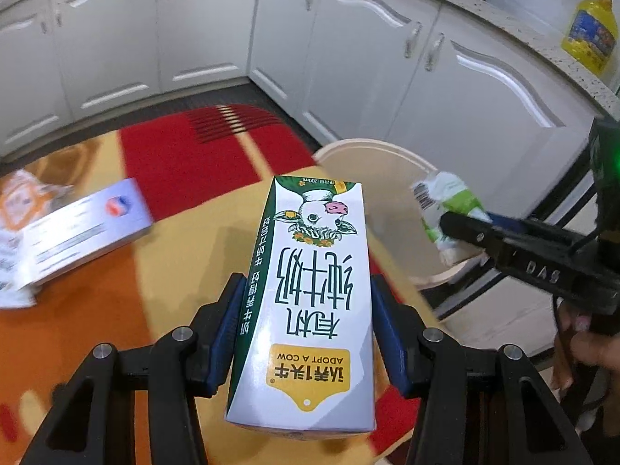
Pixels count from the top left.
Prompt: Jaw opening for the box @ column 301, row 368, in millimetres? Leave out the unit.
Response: 46

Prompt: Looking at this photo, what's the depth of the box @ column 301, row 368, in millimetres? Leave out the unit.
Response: 80

